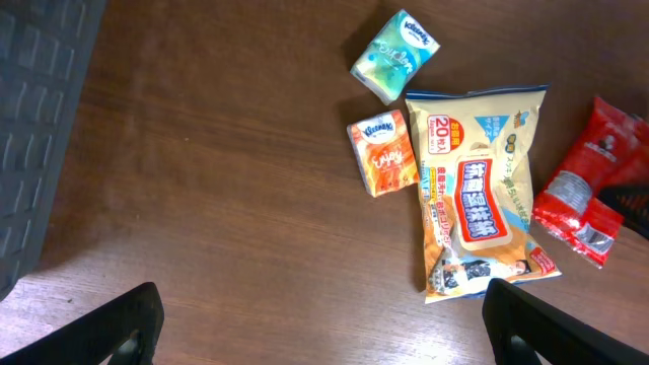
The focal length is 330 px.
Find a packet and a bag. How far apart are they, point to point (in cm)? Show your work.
Packet: pixel (402, 47), depth ≈ 30.8 cm
Bag: pixel (474, 128), depth ≈ 31.9 cm
Gap across the image ≈ 10.4 cm
Depth gap = 31.9 - 30.8 = 1.1 cm
Straight-line distance = √(gap across the image² + depth gap²) = √(10.4² + 1.1²) = 10.5 cm
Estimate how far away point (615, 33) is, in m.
0.366
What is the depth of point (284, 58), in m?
0.327
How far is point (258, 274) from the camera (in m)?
0.341
